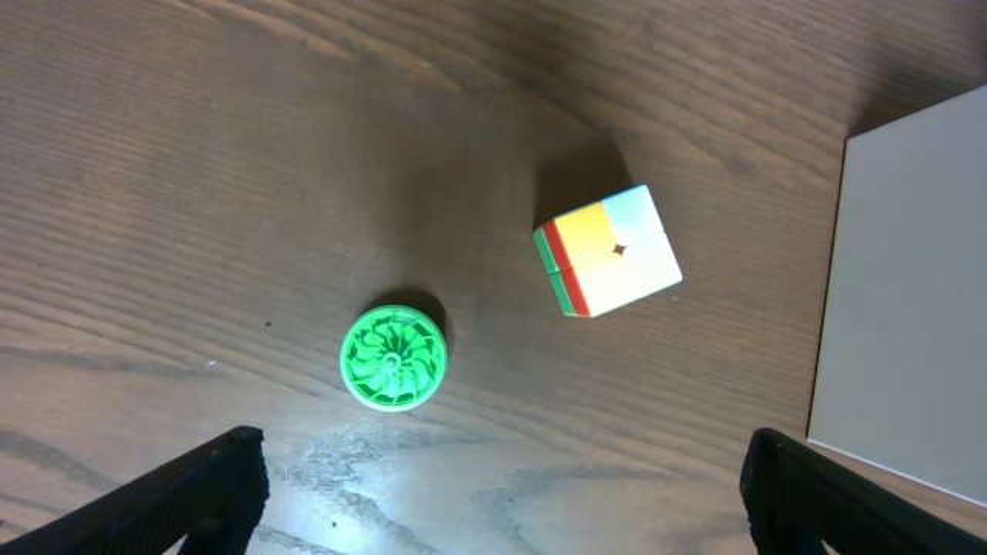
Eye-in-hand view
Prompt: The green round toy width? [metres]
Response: 0.050

